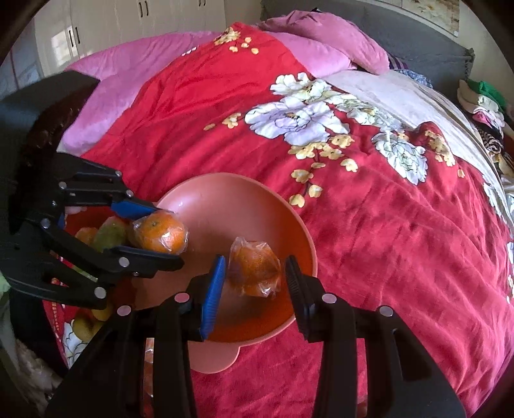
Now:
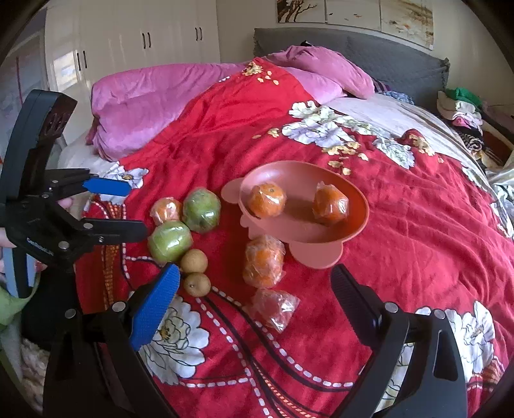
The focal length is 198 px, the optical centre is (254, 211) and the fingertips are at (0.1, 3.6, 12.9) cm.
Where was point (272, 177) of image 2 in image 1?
[187, 205]
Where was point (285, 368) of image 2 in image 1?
out of view
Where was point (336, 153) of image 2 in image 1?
[310, 155]
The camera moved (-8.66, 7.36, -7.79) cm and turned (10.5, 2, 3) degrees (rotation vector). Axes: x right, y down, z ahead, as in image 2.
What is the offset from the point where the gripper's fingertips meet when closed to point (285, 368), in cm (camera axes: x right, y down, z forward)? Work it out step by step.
In image 1: out of view, so can't triangulate
Depth by eye ≈ 11.0 cm
Right of the camera ≈ 2.2 cm
Down from the camera ≈ 11.4 cm
Offset = (right, down, depth) - fingertips = (2.2, 11.4, 11.0) - (0.1, 3.6, 12.9) = (2.1, 7.8, -1.9) cm
Is that point where the fingertips would close? no
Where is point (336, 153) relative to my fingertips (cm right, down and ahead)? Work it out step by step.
In image 1: (310, 155)
Lens distortion: too large to triangulate
Depth by eye ≈ 31.2 cm
Right of the camera ≈ 14.3 cm
Down from the camera ≈ -10.2 cm
Offset = (right, down, depth) - fingertips = (14.3, -10.2, 31.2) - (0.1, 3.6, 12.9) = (14.2, -13.8, 18.3) cm
Is that point where the fingertips would close? no
